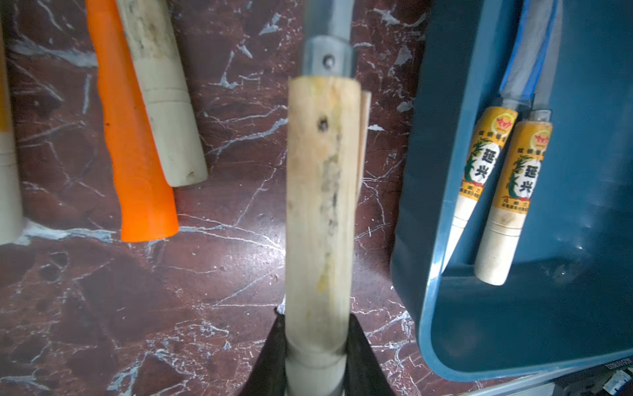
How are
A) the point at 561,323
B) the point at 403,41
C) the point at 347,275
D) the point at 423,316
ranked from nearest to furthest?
the point at 347,275 → the point at 423,316 → the point at 403,41 → the point at 561,323

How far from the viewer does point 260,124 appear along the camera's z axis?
15.3cm

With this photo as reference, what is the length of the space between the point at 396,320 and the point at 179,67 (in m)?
0.258

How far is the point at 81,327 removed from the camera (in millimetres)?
165

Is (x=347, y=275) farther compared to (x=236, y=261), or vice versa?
(x=236, y=261)

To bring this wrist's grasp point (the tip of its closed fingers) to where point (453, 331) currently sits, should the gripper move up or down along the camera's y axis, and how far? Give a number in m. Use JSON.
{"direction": "down", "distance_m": 0.046}

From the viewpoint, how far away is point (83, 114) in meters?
0.134

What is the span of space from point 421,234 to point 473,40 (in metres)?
0.088

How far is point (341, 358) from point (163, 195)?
13.2cm

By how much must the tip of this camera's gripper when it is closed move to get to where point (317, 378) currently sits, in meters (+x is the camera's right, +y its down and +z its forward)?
(0.000, 0.006, -0.021)

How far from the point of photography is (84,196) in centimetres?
14.5

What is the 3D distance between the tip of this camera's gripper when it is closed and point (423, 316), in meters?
0.067

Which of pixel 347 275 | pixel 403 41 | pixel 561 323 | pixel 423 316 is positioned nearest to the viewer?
pixel 347 275

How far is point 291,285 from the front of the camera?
0.231 feet

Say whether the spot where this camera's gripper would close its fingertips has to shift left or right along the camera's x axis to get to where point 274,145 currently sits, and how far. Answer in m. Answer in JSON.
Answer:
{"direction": "left", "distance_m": 0.030}

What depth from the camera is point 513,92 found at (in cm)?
16.0

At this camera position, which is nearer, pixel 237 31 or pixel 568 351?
pixel 237 31

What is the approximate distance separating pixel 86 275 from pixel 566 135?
1.303 ft

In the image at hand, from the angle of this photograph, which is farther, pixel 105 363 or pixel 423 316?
pixel 105 363

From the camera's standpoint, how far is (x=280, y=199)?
0.168 metres

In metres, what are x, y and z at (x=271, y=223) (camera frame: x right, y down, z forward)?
(-0.035, 0.019, 0.171)

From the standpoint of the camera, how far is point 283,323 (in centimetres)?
8.6

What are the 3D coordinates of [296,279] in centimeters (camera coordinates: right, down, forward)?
(-0.6, 2.4, 6.8)

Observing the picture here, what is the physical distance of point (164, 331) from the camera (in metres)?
0.178

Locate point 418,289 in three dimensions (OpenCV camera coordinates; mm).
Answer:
(59, 50, 128)

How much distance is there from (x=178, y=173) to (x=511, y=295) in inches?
11.73

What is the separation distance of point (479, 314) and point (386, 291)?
78 mm
